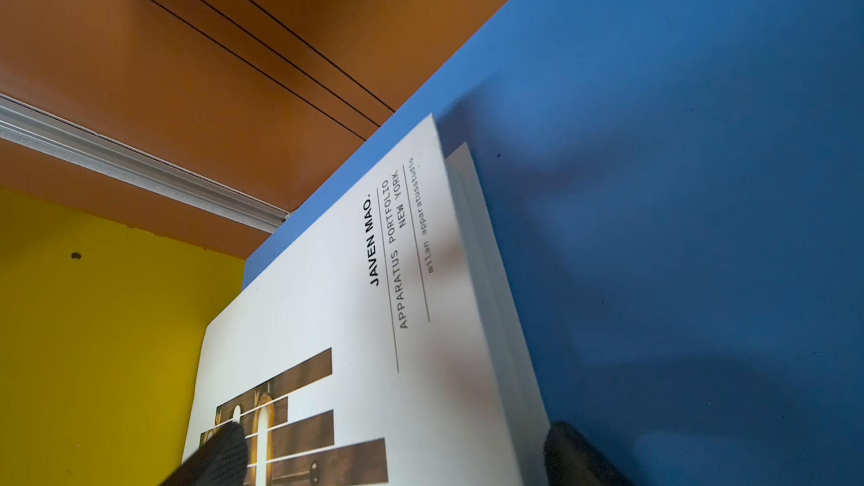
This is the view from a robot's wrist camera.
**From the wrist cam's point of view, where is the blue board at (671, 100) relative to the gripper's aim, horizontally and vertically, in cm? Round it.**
9 to the right, then 8 up

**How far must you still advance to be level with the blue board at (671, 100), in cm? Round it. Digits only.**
5

